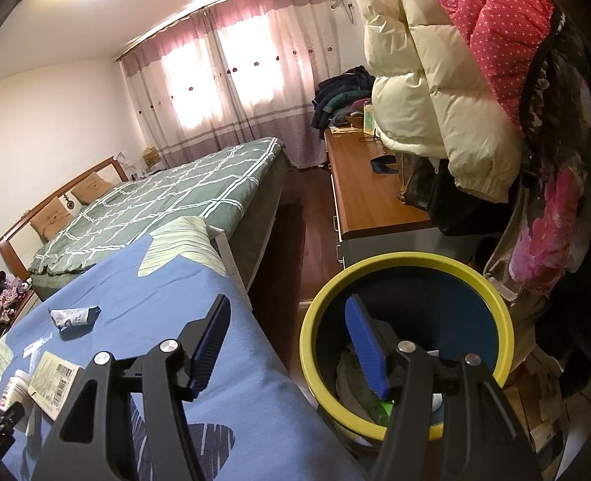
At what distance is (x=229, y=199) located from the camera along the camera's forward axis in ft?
3.198

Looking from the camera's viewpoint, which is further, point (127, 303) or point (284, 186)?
point (284, 186)

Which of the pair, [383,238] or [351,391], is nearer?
[351,391]

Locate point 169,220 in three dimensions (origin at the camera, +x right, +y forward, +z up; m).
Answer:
(-0.561, 0.956, 0.089)

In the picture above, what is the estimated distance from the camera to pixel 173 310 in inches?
8.97

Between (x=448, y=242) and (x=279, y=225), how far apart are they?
1.580m

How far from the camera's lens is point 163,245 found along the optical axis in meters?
0.327

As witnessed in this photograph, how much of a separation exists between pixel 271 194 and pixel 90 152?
2487 mm

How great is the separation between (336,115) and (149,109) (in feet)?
8.534

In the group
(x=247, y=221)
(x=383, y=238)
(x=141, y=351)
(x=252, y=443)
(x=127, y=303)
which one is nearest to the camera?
(x=252, y=443)

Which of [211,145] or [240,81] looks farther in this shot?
[211,145]

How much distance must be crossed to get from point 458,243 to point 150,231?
45.05 inches

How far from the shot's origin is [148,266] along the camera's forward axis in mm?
297

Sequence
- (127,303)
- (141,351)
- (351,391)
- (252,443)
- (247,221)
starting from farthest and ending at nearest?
1. (247,221)
2. (351,391)
3. (127,303)
4. (141,351)
5. (252,443)

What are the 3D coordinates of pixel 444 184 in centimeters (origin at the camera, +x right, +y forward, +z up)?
(24.3, 32.9, 9.2)

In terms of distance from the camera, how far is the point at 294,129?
261.4 centimetres

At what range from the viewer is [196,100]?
2501mm

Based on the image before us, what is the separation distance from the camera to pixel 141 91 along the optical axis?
93.51 inches

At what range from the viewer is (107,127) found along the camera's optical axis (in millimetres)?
2178

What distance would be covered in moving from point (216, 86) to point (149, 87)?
1.091 metres

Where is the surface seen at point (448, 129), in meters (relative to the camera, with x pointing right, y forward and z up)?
(0.177, 0.212, 0.126)

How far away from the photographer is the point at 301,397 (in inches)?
5.86

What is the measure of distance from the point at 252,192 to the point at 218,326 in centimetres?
108.6
